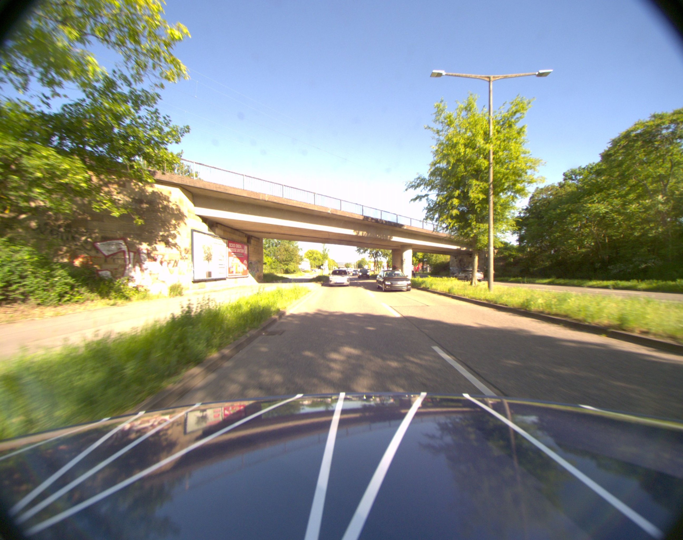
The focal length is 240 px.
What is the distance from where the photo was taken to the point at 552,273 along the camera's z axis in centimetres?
3069

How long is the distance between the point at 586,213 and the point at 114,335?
37.9 metres

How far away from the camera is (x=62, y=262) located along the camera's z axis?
365 inches

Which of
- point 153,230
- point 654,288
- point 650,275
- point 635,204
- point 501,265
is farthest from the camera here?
point 501,265

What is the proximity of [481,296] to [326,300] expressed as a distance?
8022 millimetres

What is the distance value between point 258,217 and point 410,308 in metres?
11.0

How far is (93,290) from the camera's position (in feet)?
29.8

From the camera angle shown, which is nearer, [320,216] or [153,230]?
[153,230]

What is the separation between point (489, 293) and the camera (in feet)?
41.4

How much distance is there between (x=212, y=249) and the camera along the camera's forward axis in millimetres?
14517

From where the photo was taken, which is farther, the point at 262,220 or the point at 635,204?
the point at 635,204

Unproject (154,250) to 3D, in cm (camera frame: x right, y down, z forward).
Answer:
(-877, -105, 1114)

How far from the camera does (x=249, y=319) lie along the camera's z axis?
6.30 metres

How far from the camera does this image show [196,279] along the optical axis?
13045mm

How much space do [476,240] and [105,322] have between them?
17.4 m

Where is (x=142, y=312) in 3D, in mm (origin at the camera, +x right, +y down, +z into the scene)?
(-7085, 1404, 8479)

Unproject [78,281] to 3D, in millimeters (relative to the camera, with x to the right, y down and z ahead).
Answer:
(-10012, 324, 9086)

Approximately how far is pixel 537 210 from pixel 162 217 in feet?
141

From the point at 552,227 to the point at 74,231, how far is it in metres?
41.7

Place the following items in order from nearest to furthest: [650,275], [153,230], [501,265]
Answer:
[153,230]
[650,275]
[501,265]

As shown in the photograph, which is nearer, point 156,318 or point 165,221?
point 156,318

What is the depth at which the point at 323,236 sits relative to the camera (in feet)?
71.5

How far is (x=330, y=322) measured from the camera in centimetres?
763
